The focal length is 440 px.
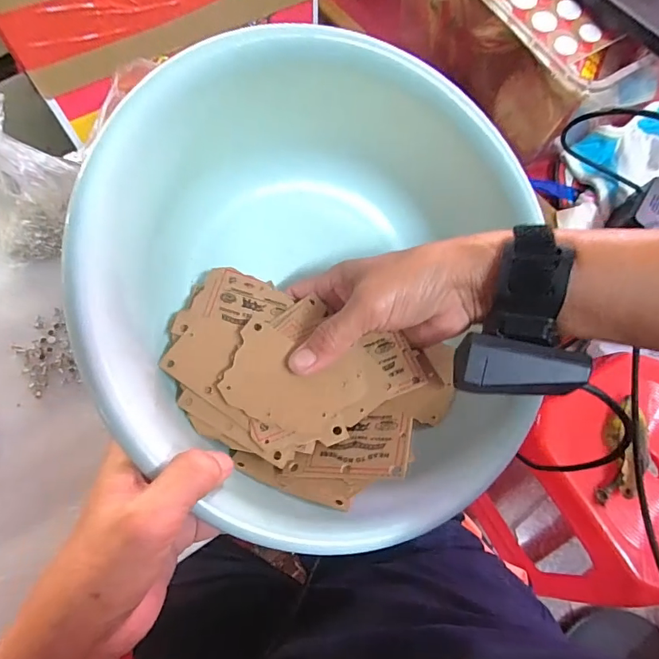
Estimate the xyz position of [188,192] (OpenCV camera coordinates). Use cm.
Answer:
(-8.9, -8.5, 29.0)

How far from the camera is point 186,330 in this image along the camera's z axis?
0.30m

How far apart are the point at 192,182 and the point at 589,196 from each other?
45.6 centimetres

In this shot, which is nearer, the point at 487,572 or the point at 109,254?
the point at 109,254

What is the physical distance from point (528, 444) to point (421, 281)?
0.54 metres

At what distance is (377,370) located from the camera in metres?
0.29

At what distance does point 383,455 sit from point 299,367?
7.4cm

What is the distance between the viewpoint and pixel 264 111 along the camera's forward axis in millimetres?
295

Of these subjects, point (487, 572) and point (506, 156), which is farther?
point (487, 572)

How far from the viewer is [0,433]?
36.3cm

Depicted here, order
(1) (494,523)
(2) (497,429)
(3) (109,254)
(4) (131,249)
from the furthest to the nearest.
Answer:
(1) (494,523), (2) (497,429), (4) (131,249), (3) (109,254)

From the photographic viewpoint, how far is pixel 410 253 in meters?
0.26

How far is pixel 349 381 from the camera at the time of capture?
0.28 meters

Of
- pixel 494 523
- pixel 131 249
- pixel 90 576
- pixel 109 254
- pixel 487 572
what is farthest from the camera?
pixel 494 523

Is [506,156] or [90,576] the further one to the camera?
[506,156]

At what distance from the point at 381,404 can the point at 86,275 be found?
0.589 ft

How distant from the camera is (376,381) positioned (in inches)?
11.30

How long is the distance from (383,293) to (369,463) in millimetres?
99

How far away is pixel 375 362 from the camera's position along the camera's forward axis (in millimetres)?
295

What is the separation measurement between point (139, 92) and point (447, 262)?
0.18 meters

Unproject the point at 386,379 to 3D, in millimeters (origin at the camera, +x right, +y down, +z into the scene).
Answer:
(37, 34, 289)

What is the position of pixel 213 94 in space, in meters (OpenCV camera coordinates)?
(-0.067, -0.134, 0.269)

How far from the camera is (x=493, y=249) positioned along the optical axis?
251 millimetres
